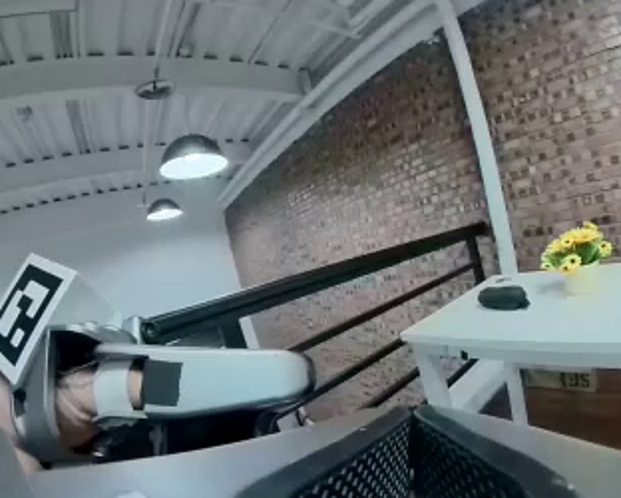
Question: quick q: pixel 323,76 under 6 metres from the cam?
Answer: yes

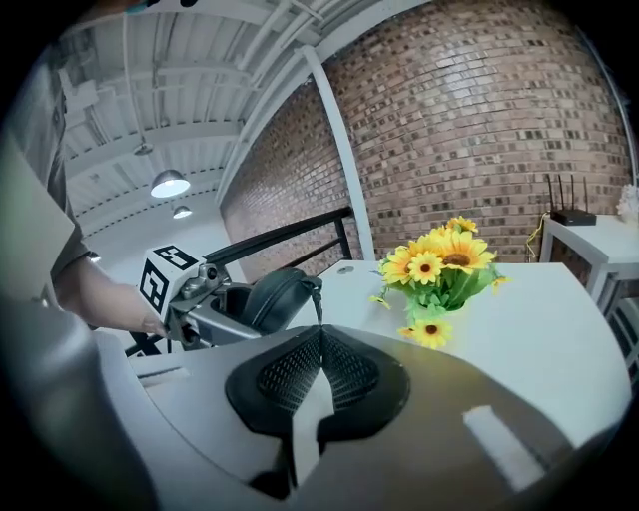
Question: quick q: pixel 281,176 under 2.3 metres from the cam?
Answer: yes

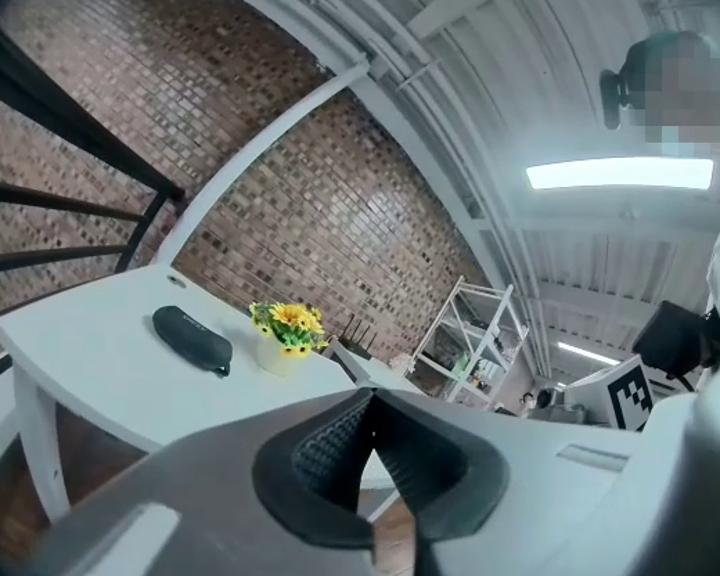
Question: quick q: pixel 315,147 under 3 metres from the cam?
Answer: yes

